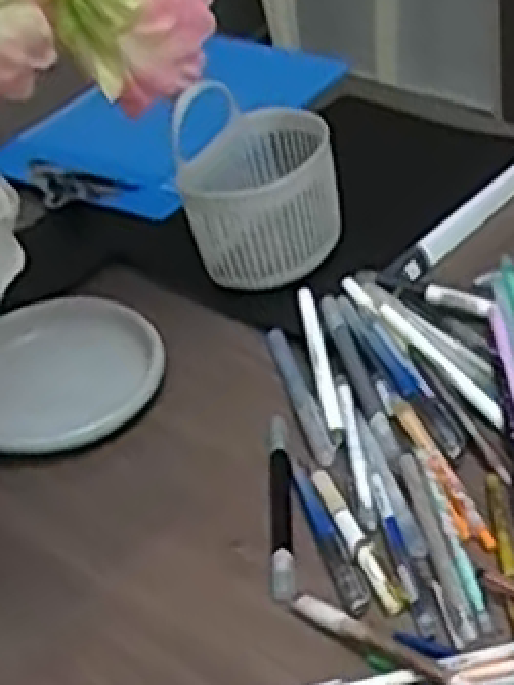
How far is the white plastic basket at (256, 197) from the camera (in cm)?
87.1
